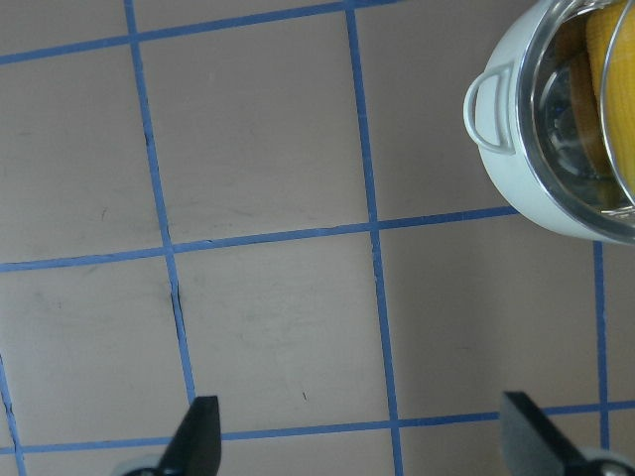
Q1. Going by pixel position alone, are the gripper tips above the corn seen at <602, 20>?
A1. no

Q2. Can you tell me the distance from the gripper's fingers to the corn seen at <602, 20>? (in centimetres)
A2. 41.0 centimetres

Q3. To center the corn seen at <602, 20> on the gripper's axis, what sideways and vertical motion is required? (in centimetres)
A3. right by 23.1 centimetres, up by 22.1 centimetres

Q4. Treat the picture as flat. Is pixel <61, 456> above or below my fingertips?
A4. below

